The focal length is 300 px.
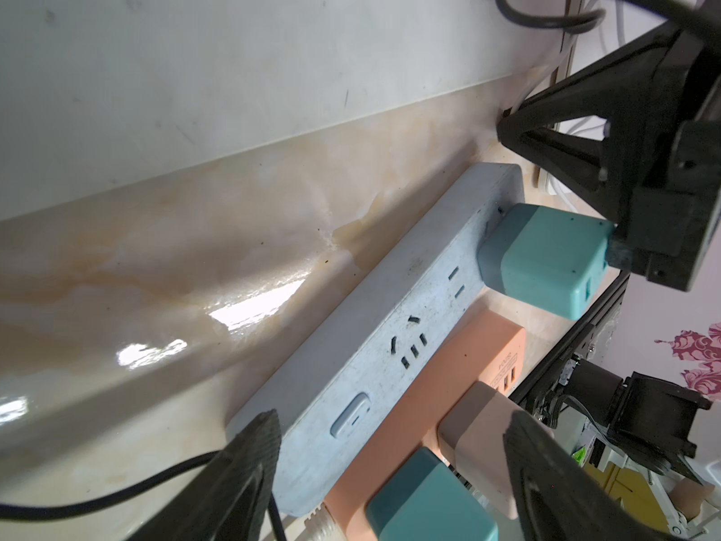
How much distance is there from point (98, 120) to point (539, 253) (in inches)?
5.69

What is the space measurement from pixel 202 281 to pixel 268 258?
21mm

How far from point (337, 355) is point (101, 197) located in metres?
0.080

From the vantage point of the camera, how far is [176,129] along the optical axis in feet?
0.241

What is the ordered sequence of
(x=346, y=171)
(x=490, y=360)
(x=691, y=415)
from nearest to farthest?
(x=346, y=171) → (x=490, y=360) → (x=691, y=415)

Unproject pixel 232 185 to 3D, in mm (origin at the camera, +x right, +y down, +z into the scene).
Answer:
(-39, -24, 96)

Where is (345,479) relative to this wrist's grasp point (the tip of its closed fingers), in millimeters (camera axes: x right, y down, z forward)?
(-16, 45, 52)

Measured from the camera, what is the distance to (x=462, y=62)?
11.8cm

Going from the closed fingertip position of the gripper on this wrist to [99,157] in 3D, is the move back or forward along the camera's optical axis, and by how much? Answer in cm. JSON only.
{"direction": "back", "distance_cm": 2.9}

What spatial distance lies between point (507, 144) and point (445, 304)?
0.098 m

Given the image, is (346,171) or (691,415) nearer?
(346,171)

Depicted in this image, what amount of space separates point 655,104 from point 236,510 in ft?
0.575

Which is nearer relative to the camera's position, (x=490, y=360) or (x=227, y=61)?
(x=227, y=61)

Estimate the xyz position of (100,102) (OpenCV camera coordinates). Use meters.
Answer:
(-0.052, -0.032, 0.065)

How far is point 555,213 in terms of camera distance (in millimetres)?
133

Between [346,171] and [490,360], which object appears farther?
[490,360]

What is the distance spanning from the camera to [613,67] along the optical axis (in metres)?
0.114

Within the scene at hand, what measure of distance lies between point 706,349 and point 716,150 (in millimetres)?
715

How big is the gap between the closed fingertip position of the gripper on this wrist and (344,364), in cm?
2.6

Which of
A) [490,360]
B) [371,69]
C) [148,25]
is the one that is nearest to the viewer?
[148,25]

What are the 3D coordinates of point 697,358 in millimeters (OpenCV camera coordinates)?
(644, 159, 522)

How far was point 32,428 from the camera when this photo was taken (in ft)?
0.288

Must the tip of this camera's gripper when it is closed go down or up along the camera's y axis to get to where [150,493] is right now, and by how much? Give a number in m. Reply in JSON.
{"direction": "down", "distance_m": 0.023}

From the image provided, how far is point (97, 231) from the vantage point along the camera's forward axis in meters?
0.082

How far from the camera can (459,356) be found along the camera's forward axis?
19.1 centimetres

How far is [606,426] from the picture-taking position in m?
0.332

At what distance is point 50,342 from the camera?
8.4 cm
